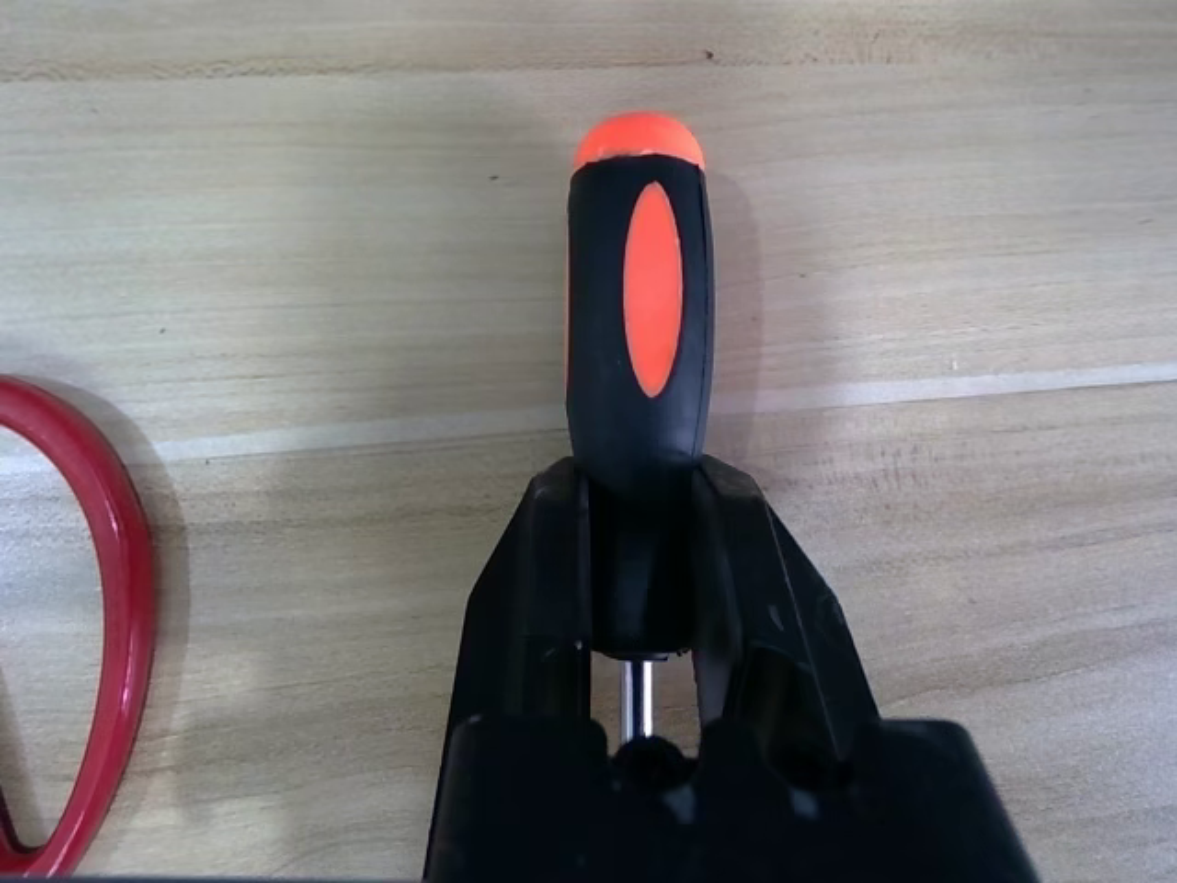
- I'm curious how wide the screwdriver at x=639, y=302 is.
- 22 millimetres.
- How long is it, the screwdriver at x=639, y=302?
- 58 millimetres.
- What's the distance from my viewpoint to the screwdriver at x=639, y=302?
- 105 millimetres.
